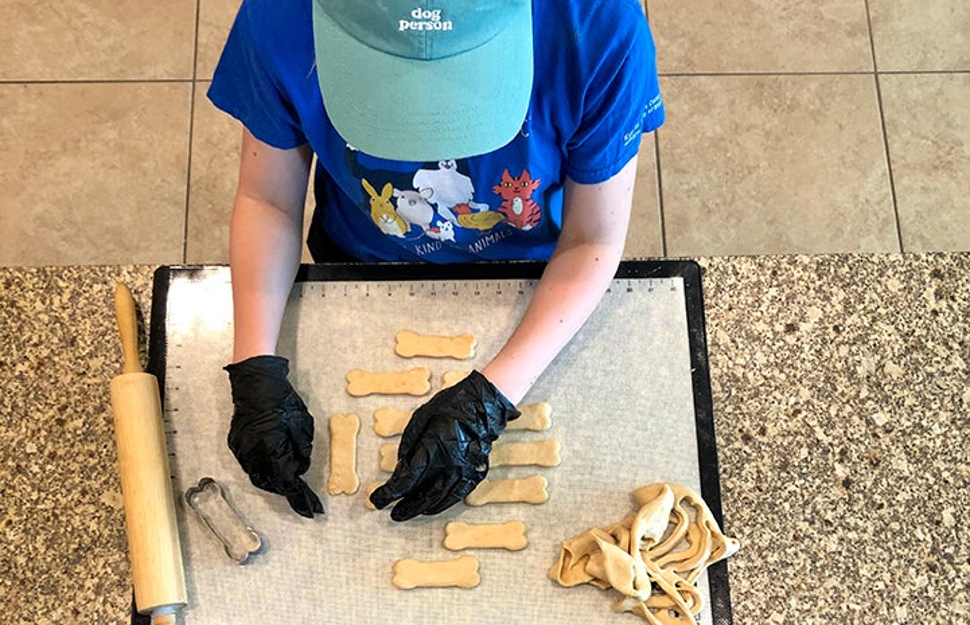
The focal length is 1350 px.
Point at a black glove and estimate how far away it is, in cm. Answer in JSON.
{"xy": [272, 430], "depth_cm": 144.3}
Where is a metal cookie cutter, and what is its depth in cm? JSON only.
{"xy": [224, 520], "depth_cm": 145.6}
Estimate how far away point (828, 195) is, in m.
2.113
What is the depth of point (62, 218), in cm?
208.7
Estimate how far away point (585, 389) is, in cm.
151.6
